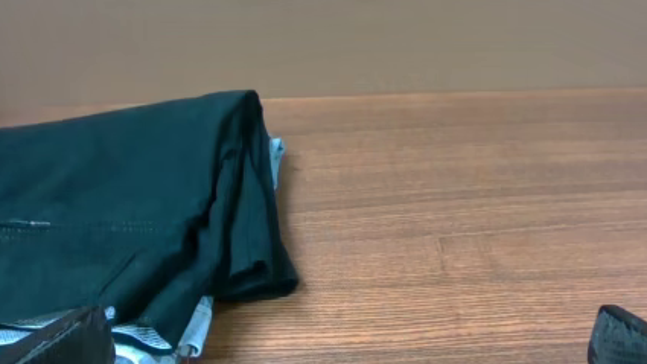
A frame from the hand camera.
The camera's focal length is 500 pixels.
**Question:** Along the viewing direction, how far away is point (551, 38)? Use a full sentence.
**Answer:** The distance between the lens and point (551, 38) is 57.1 centimetres.

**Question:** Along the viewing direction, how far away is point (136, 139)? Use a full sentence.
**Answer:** The distance between the lens and point (136, 139) is 42.0 centimetres.

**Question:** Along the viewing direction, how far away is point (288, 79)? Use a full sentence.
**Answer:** The distance between the lens and point (288, 79) is 61.3 centimetres.

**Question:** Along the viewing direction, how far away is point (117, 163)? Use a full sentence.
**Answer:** The distance between the lens and point (117, 163) is 40.0 centimetres.

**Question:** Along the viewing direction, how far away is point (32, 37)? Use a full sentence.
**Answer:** The distance between the lens and point (32, 37) is 59.8 centimetres.

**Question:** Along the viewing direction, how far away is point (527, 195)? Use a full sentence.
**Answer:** The distance between the lens and point (527, 195) is 41.9 centimetres.

